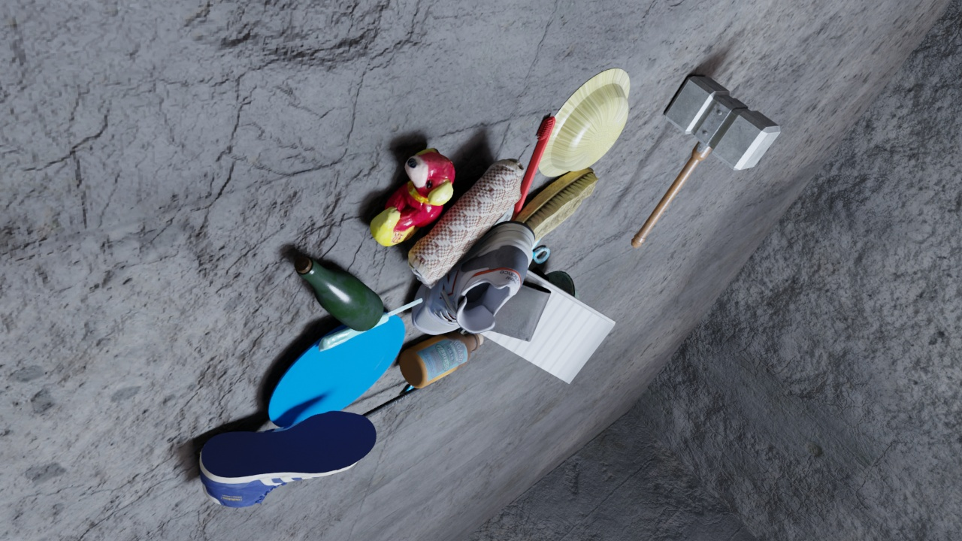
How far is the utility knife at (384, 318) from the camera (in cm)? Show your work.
Edge pixels: (318, 346), (422, 300)
Physical size across the line of sight: about 15.1 cm
Apparent size = sqrt((422 - 318)^2 + (346 - 300)^2) = 114 px
Focal length: about 690 px
Distance = focal length * physical size / apparent size = 690 * 15.1 / 114 = 91.4 cm
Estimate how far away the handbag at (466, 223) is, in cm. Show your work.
Edge pixels: (522, 165), (415, 276)
Physical size across the line of sight: about 19.5 cm
Apparent size = sqrt((522 - 415)^2 + (276 - 165)^2) = 154 px
Distance = focal length * physical size / apparent size = 690 * 19.5 / 154 = 87.4 cm
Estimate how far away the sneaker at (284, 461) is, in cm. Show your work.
Edge pixels: (200, 476), (376, 440)
Physical size across the line of sight: about 24.8 cm
Apparent size = sqrt((376 - 200)^2 + (476 - 440)^2) = 180 px
Distance = focal length * physical size / apparent size = 690 * 24.8 / 180 = 95.1 cm
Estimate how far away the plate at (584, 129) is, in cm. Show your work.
Edge pixels: (627, 73), (547, 177)
Physical size across the line of sight: about 19.0 cm
Apparent size = sqrt((627 - 547)^2 + (177 - 73)^2) = 131 px
Distance = focal length * physical size / apparent size = 690 * 19.0 / 131 = 100.1 cm
